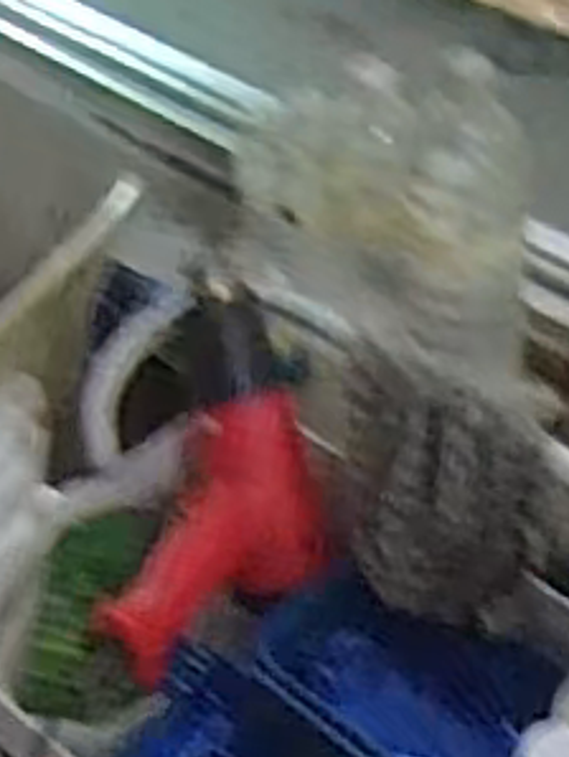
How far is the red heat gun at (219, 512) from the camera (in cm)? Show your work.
Edge pixels: (256, 302), (137, 682)
Physical span ≈ 26.0 cm
Span in the image = √((256 − 137)² + (682 − 302)²) = 398 px
Focal length ≈ 1430 px
Distance = focal length × physical span / span in the image = 1430 × 26.0 / 398 = 93.4 cm
